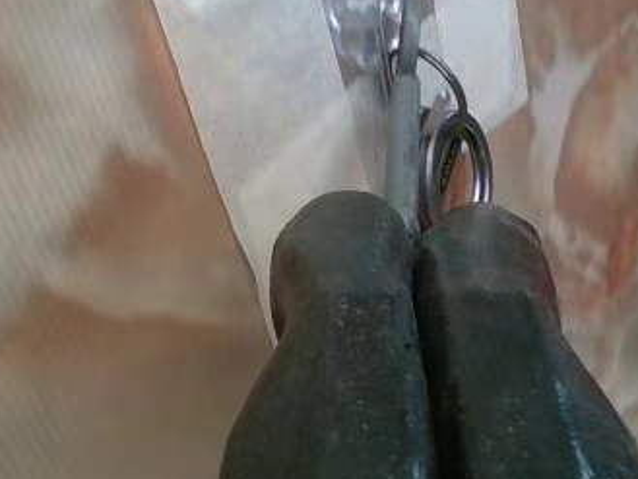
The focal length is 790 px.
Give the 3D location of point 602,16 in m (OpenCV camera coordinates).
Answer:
(0.086, -0.068, 0.233)

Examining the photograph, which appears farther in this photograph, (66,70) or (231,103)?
(231,103)

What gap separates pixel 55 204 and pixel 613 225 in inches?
8.61

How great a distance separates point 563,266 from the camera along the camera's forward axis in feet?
0.822

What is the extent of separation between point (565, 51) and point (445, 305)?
169mm

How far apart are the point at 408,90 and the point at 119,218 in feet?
0.198

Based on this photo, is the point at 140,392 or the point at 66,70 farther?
the point at 140,392

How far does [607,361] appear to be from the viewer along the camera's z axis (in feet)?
0.994

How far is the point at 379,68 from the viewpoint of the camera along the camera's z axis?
0.512 feet

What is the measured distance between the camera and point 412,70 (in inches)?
5.98

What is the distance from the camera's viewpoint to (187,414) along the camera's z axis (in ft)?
0.459

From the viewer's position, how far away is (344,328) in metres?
0.068

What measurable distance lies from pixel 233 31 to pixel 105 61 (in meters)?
0.024

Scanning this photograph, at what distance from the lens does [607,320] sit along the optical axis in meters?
0.294

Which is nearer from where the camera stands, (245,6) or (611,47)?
(245,6)

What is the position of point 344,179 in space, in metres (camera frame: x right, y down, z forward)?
(0.005, -0.012, 0.154)

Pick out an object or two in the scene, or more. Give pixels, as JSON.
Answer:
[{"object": "small clear hook", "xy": [369, 4]}]

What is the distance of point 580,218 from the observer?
25.4 centimetres
